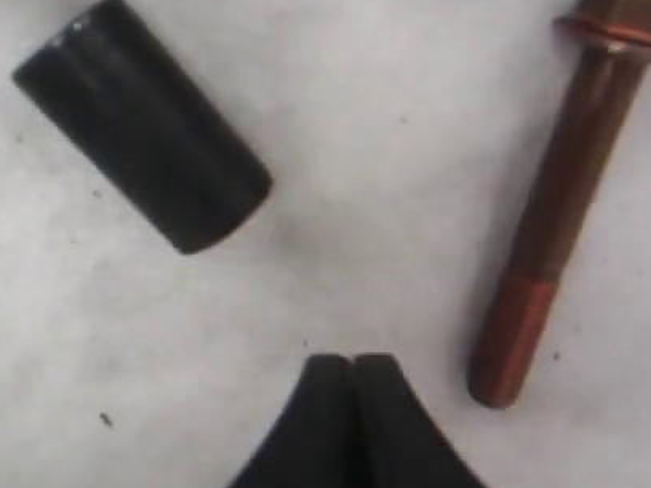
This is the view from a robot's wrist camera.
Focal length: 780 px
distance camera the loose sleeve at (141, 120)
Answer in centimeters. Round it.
11 centimeters.
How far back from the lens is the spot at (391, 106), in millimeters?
129 millimeters.
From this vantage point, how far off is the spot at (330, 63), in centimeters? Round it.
12 centimeters.
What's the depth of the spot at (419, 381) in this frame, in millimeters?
153 millimeters.
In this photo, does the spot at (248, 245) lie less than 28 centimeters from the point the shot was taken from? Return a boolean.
True
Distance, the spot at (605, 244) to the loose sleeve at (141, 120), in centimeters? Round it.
9 centimeters.
